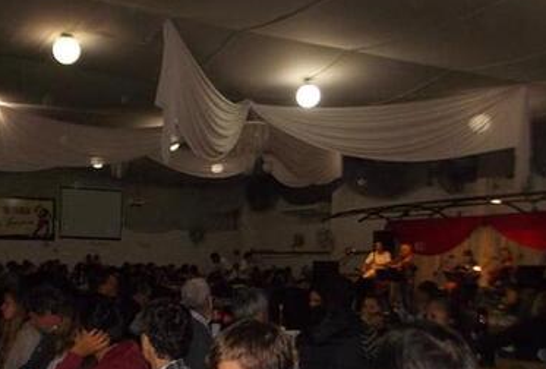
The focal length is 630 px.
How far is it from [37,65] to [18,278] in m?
3.10

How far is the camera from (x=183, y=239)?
60.1ft

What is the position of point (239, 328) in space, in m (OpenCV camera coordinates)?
(-0.14, 0.60, 2.59)

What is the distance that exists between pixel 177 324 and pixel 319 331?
226 centimetres

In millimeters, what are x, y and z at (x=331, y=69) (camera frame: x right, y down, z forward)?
(523, -1062, 6270)

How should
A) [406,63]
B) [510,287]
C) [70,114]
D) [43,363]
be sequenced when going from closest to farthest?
[43,363], [406,63], [70,114], [510,287]

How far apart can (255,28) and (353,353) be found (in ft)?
8.73

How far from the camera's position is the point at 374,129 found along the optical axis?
6.12 metres

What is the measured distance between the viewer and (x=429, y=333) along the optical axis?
208 cm

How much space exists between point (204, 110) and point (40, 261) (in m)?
11.9

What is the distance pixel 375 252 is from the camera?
12631 mm

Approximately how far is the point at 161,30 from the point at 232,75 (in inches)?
44.7

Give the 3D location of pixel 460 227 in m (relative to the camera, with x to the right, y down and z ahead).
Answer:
(3.25, 0.80, 11.75)

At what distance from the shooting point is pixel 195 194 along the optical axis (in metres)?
18.6

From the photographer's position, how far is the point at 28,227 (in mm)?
15427

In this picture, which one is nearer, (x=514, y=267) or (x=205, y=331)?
(x=205, y=331)

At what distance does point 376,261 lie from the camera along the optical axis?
40.8ft

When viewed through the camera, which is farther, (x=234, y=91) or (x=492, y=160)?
(x=492, y=160)

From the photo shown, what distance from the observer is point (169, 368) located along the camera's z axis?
2.74 m

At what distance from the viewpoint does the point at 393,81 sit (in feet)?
21.8

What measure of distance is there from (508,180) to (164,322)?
9.99m

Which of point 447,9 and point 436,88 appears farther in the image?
point 436,88

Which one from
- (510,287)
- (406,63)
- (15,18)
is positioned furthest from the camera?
(510,287)
